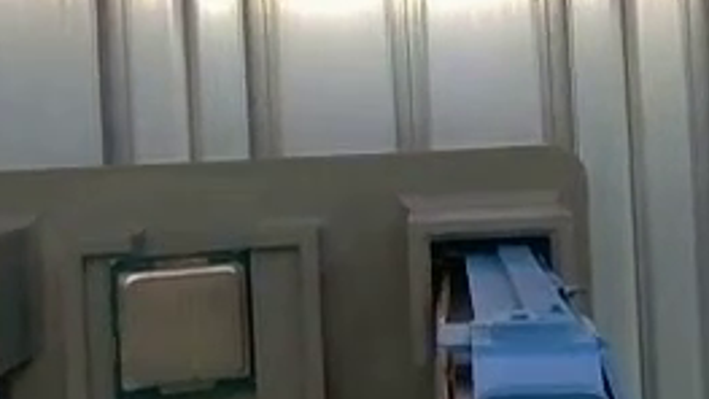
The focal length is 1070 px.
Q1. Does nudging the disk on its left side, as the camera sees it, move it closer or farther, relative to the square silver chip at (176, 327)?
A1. Farther

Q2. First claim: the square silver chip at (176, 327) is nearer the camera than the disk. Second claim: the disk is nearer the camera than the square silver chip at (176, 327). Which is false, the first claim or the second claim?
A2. The first claim

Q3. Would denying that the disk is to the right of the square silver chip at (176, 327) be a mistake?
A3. Yes

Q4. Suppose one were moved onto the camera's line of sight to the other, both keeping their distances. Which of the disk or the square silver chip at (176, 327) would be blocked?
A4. The square silver chip

